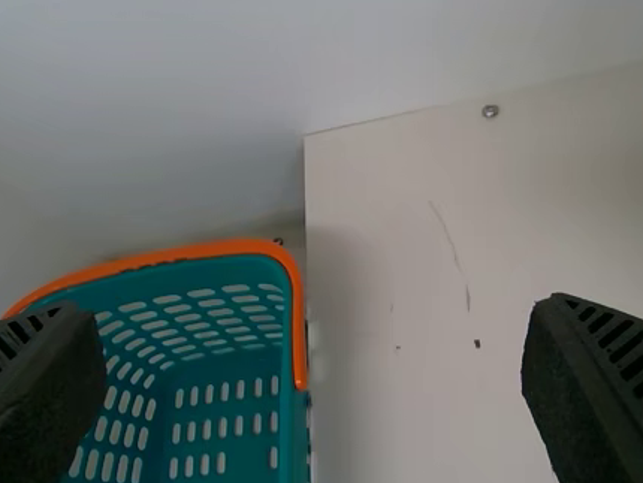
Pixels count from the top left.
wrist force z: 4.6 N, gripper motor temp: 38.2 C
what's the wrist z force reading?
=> The wrist z force is 4.6 N.
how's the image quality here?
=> a bit soft and dim
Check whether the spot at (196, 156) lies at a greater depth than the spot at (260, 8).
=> yep
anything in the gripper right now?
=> No, the fingers are open with nothing between them.
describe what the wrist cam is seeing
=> A teal plastic basket with an orange rim sits beside a flat off-white surface with some dark marks, with a plain pale wall behind and two dark gripper fingers at the edges.
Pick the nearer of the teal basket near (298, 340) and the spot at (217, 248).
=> Between the teal basket near (298, 340) and the spot at (217, 248), the one more in the foreground is the teal basket near (298, 340).
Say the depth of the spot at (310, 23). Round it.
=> The z-distance from the camera to the spot at (310, 23) is 46 centimeters.
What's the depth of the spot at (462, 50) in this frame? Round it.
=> In this image, the depth of the spot at (462, 50) is roughly 48 centimeters.
